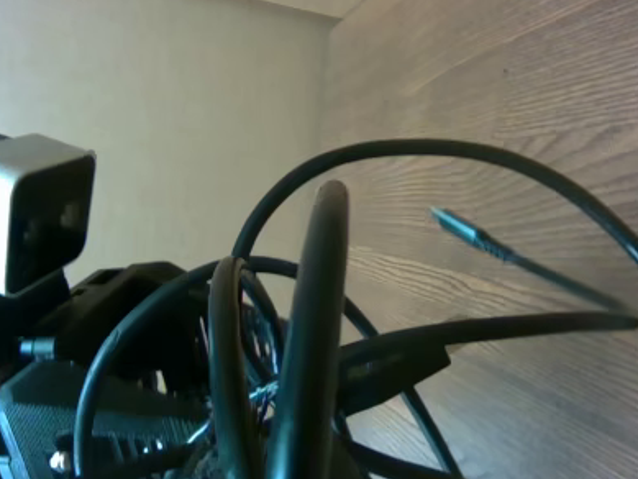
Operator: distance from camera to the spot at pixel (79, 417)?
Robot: 144 millimetres
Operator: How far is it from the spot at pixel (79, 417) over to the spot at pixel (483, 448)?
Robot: 408 millimetres
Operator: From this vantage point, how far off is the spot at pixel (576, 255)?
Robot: 388 millimetres
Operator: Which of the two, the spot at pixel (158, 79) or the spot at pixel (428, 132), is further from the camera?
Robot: the spot at pixel (158, 79)
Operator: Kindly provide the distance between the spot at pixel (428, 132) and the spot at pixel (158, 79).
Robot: 514 millimetres
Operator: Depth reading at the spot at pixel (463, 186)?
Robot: 529 millimetres
